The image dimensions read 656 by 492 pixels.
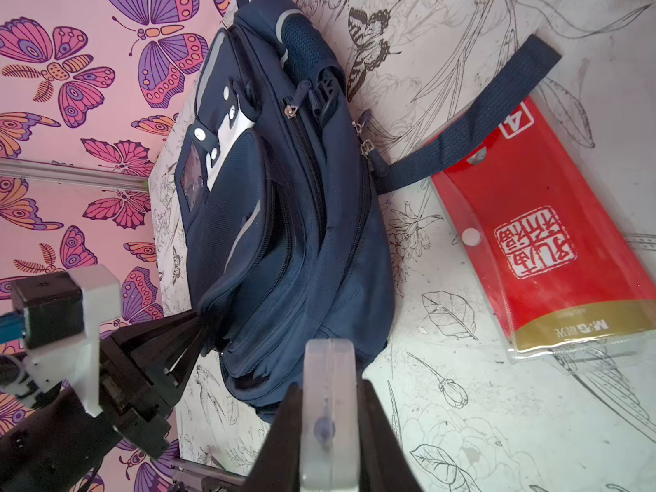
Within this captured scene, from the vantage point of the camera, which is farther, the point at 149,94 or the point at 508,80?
the point at 149,94

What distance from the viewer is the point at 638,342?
15.6 centimetres

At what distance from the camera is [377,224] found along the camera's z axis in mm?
232

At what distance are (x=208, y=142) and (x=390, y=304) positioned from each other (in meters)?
0.287

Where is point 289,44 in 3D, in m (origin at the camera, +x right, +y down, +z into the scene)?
(-0.039, -0.189, 0.277)

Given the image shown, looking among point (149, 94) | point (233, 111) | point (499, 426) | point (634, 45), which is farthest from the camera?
point (149, 94)

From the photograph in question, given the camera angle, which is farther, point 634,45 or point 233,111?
point 233,111

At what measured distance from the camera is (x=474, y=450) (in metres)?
0.217

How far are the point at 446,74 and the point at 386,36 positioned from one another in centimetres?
7.9

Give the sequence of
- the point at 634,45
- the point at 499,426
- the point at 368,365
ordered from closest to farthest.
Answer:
the point at 634,45
the point at 499,426
the point at 368,365

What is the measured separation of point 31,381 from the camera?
18.2 centimetres

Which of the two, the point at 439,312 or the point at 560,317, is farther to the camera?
the point at 439,312

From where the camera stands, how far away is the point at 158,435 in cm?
22.2

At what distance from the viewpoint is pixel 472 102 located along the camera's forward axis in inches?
8.35

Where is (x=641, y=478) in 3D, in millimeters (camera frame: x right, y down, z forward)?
(175, 121, 157)

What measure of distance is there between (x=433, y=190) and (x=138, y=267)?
33.79 inches

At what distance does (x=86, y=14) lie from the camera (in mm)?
470

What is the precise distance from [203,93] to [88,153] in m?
0.575

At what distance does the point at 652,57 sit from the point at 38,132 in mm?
990

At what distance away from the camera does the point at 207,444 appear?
56.1 cm

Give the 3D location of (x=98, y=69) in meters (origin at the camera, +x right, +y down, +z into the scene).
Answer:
(-0.461, -0.332, 0.553)

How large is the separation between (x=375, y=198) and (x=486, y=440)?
193 mm

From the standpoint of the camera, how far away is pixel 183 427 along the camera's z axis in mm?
651
